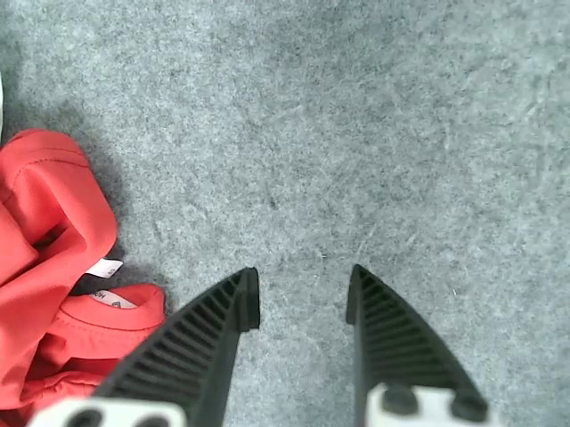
Question: For the log: distance between pixel (543, 203) and pixel (389, 205) in inches? Leave out the unit.
Answer: 3.5

Question: Estimate the camera's range to pixel (389, 205). (in inches) Leave out the unit.
Answer: 9.3

Question: So how far is pixel (258, 59) from pixel (551, 313) in inches? Leave out the unit.
Answer: 9.1

Question: If I'm looking through this camera, how far away is pixel (392, 149) in inches? Leave out the unit.
Answer: 9.0

Question: Pixel (551, 313): less than 5.6 in from camera? True or false?
Answer: False.

Question: Does pixel (87, 167) lie beyond 4 in of the camera? True or false?
Answer: True.

